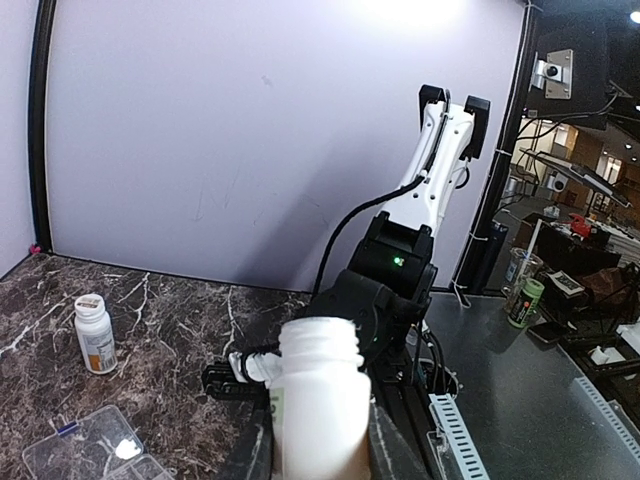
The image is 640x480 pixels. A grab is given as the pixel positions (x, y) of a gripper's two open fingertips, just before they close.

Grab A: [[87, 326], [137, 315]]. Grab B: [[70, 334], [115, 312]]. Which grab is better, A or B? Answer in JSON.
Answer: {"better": "B", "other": "finger_hits_object"}

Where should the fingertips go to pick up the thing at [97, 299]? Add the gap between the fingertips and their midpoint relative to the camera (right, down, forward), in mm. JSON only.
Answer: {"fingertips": [[68, 327], [116, 318]], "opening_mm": 68, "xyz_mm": [-279, 104, 368]}

